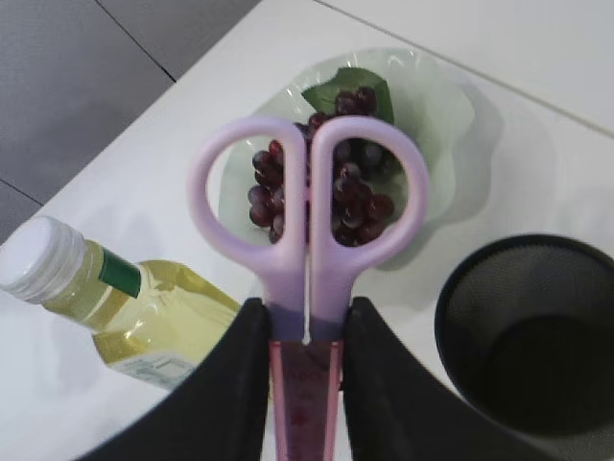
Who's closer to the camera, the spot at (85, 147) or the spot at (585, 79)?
the spot at (585, 79)
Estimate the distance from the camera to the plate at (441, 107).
36.8 cm
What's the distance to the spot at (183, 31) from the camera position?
100.6 cm
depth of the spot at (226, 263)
45.2 cm
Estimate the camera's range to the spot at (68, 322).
52.4 cm
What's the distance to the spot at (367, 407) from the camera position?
8.7 cm
